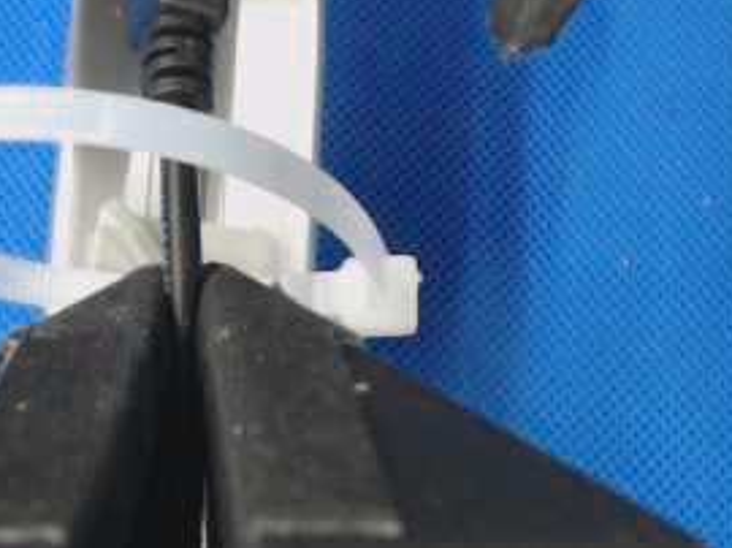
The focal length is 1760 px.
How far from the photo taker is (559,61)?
239mm

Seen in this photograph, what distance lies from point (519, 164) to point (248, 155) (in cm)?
7.8

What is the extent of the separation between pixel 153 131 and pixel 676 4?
0.362 ft

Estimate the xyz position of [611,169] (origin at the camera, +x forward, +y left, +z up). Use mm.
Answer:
(234, -32, 14)

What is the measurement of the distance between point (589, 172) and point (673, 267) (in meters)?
0.016

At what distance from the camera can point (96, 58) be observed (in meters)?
0.203

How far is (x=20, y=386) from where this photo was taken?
107 mm

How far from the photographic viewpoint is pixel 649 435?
22.1 centimetres

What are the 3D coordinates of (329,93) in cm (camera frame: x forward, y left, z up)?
(23.2, 0.5, 2.4)

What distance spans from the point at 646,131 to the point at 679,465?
45mm

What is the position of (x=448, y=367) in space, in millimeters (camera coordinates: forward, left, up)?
(221, -10, -12)

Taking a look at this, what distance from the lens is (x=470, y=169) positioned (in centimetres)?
23.1

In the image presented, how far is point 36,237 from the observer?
0.719 ft

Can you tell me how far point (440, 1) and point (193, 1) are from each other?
2.98 inches

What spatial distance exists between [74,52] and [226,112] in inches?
0.75

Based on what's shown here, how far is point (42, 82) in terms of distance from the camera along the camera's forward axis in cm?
22.7

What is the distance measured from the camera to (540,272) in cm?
22.7

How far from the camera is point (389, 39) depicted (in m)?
0.237
